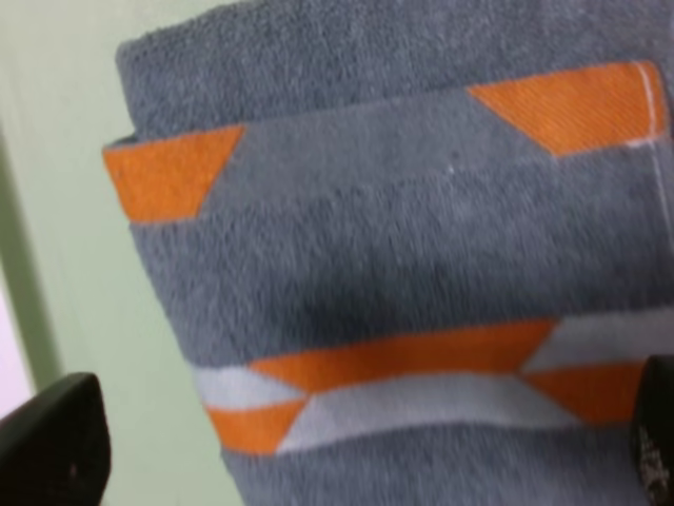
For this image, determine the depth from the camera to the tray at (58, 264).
23.9 cm

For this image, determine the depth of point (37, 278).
24.2 cm

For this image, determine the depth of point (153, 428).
25.4 cm

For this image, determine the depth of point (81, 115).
22.3 cm

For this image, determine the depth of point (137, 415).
25.4 cm

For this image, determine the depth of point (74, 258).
23.8 cm

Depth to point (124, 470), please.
26.1 cm

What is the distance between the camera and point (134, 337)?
24.4 cm

